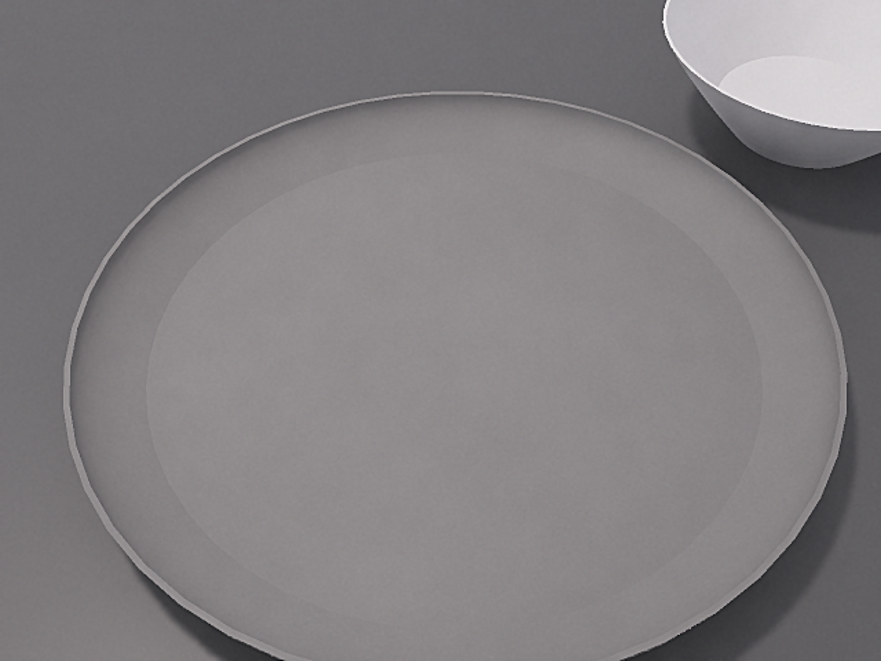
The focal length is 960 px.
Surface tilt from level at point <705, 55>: 51 degrees
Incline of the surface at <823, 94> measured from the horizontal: 0 degrees
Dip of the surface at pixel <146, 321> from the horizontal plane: 22 degrees
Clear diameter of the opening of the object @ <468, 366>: 0.220 m
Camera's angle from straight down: 42 degrees
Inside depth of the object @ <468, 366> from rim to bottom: 0.014 m
